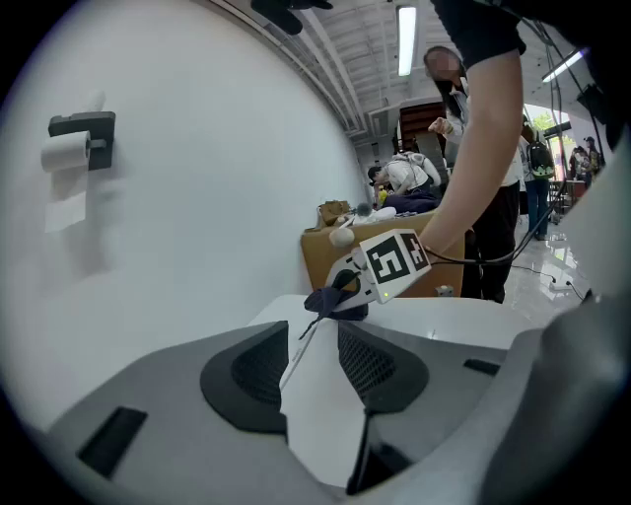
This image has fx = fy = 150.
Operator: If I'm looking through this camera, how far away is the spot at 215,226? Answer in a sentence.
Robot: The distance from the camera to the spot at 215,226 comes out to 16.8 inches.
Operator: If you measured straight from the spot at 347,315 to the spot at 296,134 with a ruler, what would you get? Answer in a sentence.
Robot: The estimated distance from the spot at 296,134 to the spot at 347,315 is 46.1 inches.
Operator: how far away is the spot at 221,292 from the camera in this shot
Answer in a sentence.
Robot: In camera coordinates, the spot at 221,292 has a depth of 16.7 inches.
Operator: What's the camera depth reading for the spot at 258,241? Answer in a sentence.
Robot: The depth at the spot at 258,241 is 22.8 inches.
